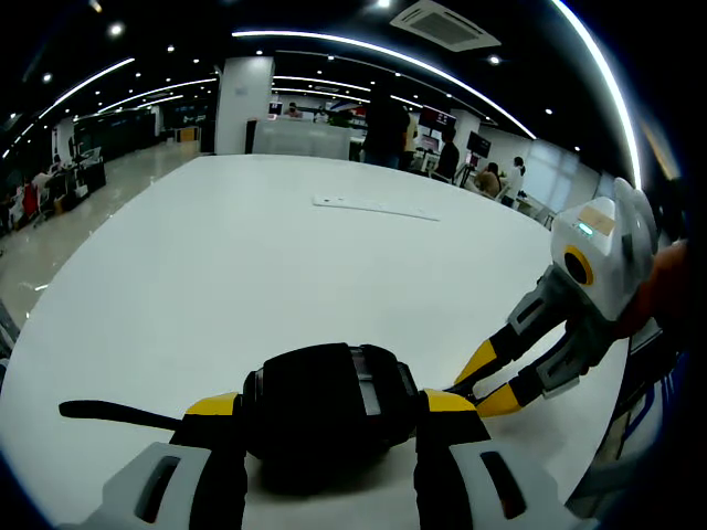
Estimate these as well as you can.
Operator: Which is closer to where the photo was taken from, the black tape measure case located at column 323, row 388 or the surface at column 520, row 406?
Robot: the black tape measure case located at column 323, row 388
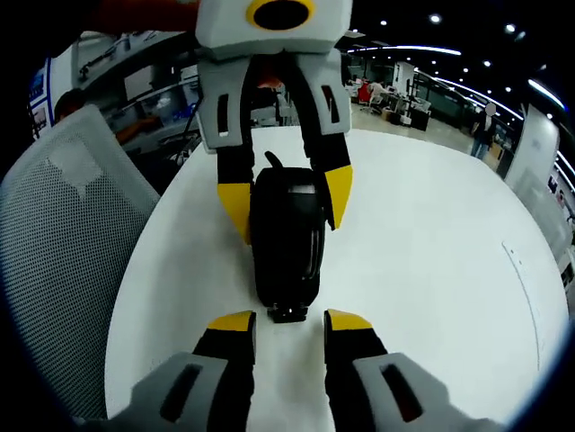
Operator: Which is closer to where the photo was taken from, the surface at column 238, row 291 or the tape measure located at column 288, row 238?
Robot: the tape measure located at column 288, row 238
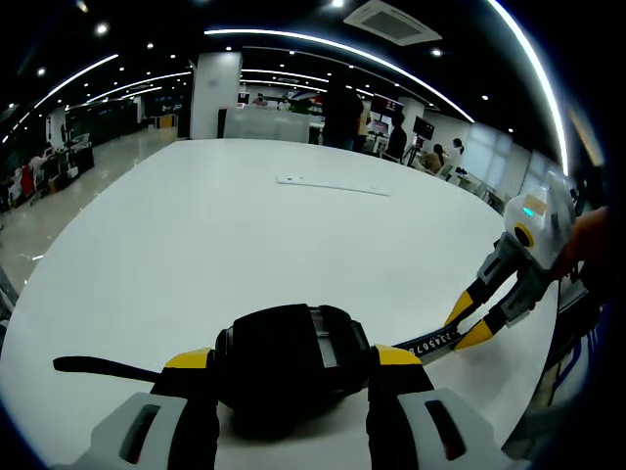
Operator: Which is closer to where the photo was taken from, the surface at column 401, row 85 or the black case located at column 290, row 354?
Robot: the black case located at column 290, row 354
